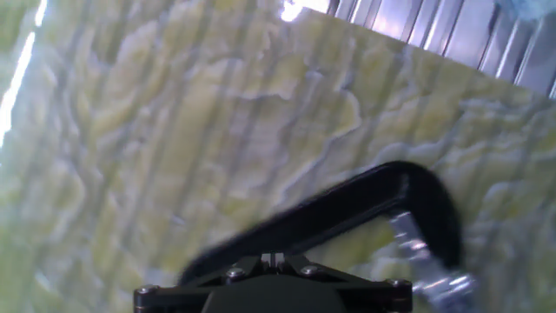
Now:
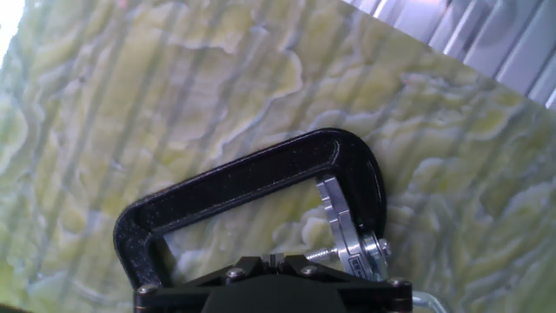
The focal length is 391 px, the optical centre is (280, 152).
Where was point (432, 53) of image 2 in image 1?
[485, 77]
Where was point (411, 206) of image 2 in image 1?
[484, 235]
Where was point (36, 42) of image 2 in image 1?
[94, 108]
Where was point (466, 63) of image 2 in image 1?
[518, 83]
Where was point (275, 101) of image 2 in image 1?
[336, 140]
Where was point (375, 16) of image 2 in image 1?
[425, 48]
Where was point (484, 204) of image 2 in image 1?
out of view
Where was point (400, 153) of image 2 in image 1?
[466, 180]
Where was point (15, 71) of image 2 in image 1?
[73, 138]
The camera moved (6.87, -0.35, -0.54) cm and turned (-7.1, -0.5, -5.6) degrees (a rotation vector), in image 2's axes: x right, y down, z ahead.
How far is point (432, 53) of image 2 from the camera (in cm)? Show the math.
Same point in image 1: (485, 77)
Lens distortion: small
Corrected for the turn = (485, 77) rotated by (7.1, 0.5, 5.6) degrees = (504, 46)
Shift in x = 504 - 432 = 72 px
Pixels from centre = 504 - 280 = 224 px
Depth = (focal length * move right - pixels from centre * move ahead) / shift = (391 * 6.87 - 224 * (-0.54)) / 72 = (2686.17 - (-120.96)) / 72 = 2807.13 / 72 = 39.0 cm
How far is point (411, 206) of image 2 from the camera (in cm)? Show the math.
Same point in image 1: (484, 235)
Lens distortion: small
Corrected for the turn = (484, 235) rotated by (7.1, 0.5, 5.6) degrees = (477, 205)
Shift in x = 477 - 411 = 66 px
Pixels from centre = 477 - 280 = 197 px
Depth = (focal length * move right - pixels from centre * move ahead) / shift = (391 * 6.87 - 197 * (-0.54)) / 66 = (2686.17 - (-106.38)) / 66 = 2792.55 / 66 = 42.3 cm
